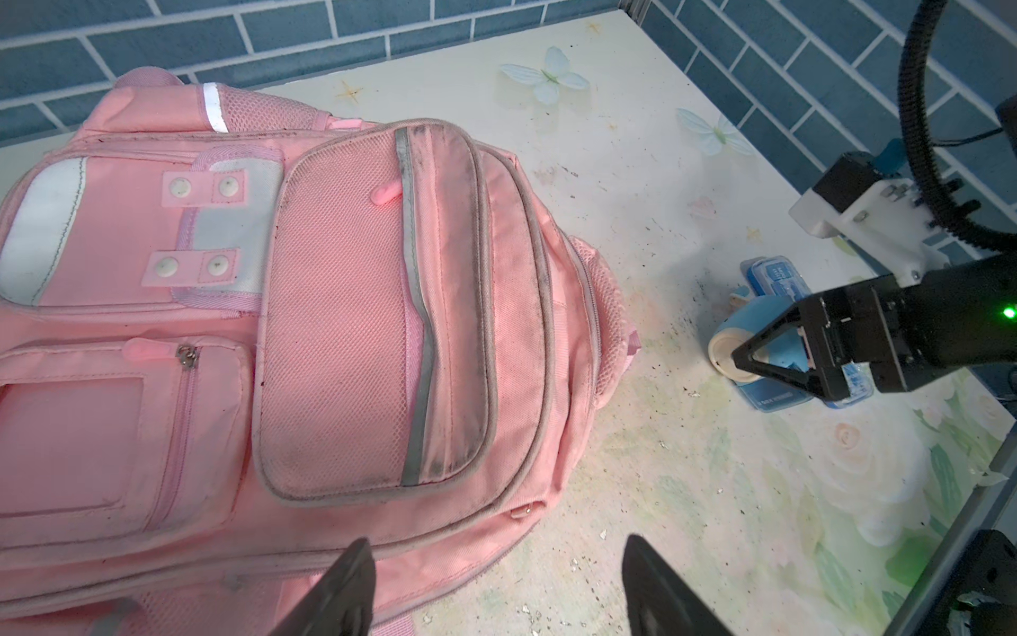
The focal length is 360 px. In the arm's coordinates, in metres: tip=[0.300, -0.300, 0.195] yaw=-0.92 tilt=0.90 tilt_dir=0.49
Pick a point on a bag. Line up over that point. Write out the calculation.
Bag: pixel (319, 345)
Going straight down, the gripper lands at: (452, 536)
Offset right in the image ~ -0.089 m
Offset up in the image ~ 0.104 m
Image right, in the arm's axes = (cos(yaw), sin(yaw)) = (cos(-0.92), sin(-0.92)) = (0.606, -0.796)
Image up, in the arm's axes = (-sin(yaw), cos(yaw)) = (0.796, 0.606)
Move = offset right * image right + offset up * image up = -0.089 * (0.606, -0.796) + 0.104 * (0.796, 0.606) = (0.029, 0.134) m
Target = tip + move = (0.300, -0.300) + (0.029, 0.134) = (0.329, -0.166) m
Length of the move = sqrt(0.029**2 + 0.134**2) = 0.137 m
Lined up before the move (within 0.02 m)? 0.137 >= 0.02, so no
